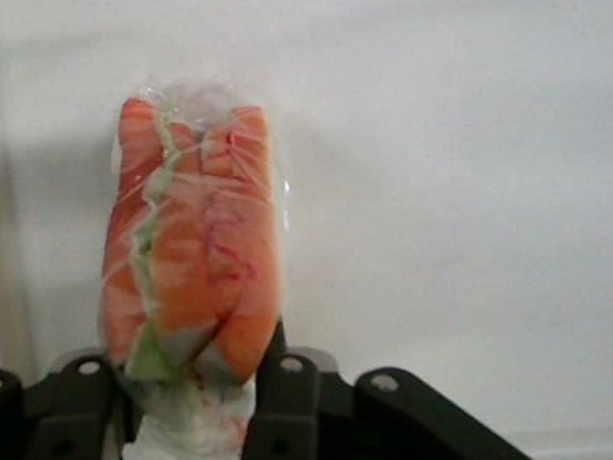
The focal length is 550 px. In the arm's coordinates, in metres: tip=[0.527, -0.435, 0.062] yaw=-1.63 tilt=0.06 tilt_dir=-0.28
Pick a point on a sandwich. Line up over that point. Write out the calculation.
Sandwich: pixel (193, 227)
Where the gripper would land: (209, 324)
Offset right in the image: about -0.001 m
Offset up in the image: about 0.040 m
Image right, in the arm's axes = (cos(yaw), sin(yaw)) = (cos(-1.63), sin(-1.63)) = (-0.059, -0.998)
Image up, in the arm's axes = (-sin(yaw), cos(yaw)) = (0.998, -0.059)
Move = offset right * image right + offset up * image up = -0.001 * (-0.059, -0.998) + 0.040 * (0.998, -0.059) = (0.040, -0.001) m
Goal = tip + move = (0.527, -0.435) + (0.040, -0.001) = (0.567, -0.436) m
Distance to move = sqrt(0.040^2 + (-0.001)^2) = 0.040 m
Lined up already (within 0.02 m)? 0.040 >= 0.02, so no
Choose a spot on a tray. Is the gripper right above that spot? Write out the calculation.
Tray: pixel (473, 85)
Where the gripper would land: (209, 324)
Offset right in the image: about 0.101 m
Offset up in the image: about 0.071 m
Image right, in the arm's axes = (cos(yaw), sin(yaw)) = (cos(-1.63), sin(-1.63)) = (-0.059, -0.998)
Image up, in the arm's axes = (-sin(yaw), cos(yaw)) = (0.998, -0.059)
Move = offset right * image right + offset up * image up = 0.101 * (-0.059, -0.998) + 0.071 * (0.998, -0.059) = (0.065, -0.105) m
Goal = tip + move = (0.527, -0.435) + (0.065, -0.105) = (0.592, -0.540) m
Distance to move = sqrt(0.065^2 + (-0.105)^2) = 0.123 m
Lined up (within 0.02 m)? 0.123 >= 0.02, so no
